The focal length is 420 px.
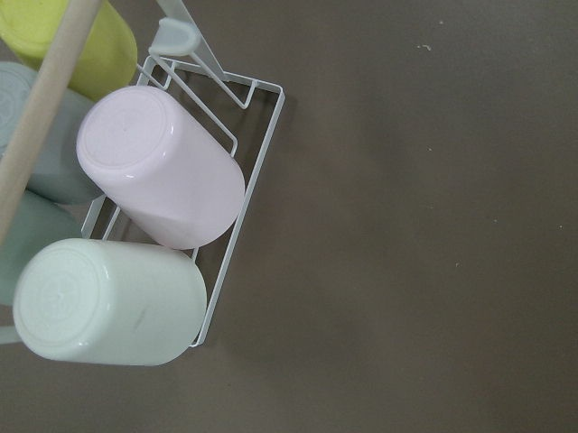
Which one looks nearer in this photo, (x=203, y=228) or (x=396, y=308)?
(x=203, y=228)

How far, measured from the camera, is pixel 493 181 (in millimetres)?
334

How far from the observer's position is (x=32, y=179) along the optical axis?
24.4 centimetres

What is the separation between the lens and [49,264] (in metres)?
0.20

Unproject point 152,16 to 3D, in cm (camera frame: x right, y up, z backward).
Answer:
(-13.1, 19.3, -39.9)

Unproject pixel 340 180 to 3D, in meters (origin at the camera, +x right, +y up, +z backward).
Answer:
(0.042, 0.032, -0.350)

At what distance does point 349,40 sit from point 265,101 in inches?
3.61

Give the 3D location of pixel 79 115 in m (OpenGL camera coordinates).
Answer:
(-0.124, 0.061, -0.248)

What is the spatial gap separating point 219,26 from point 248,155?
13.0cm

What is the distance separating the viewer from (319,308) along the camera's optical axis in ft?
1.10

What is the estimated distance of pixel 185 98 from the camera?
38.0 cm

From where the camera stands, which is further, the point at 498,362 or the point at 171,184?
the point at 498,362

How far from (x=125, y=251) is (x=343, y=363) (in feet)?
0.63

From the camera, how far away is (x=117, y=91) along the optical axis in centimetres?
21.3

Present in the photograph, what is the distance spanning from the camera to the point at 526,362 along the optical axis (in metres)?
0.31

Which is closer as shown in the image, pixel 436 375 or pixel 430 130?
pixel 436 375

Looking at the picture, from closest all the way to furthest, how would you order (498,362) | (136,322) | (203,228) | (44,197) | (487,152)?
(136,322)
(203,228)
(44,197)
(498,362)
(487,152)

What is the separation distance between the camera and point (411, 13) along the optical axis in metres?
0.37

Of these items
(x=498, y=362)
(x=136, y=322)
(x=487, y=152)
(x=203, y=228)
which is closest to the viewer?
(x=136, y=322)

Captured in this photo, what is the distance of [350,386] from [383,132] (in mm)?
206

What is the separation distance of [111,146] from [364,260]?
0.21 m

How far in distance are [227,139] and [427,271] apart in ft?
0.66

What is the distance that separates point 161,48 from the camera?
0.21m
